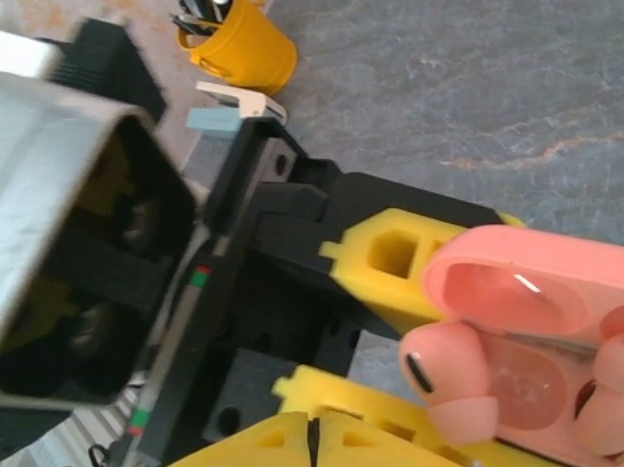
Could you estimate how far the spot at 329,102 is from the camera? Somewhere near 60cm.
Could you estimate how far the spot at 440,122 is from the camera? Somewhere near 51cm.
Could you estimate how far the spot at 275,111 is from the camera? Somewhere near 62cm.
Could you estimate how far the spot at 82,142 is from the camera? Somewhere near 7cm.
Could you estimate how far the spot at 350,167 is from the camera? Somewhere near 55cm.
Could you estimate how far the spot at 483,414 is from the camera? Somewhere near 9cm.
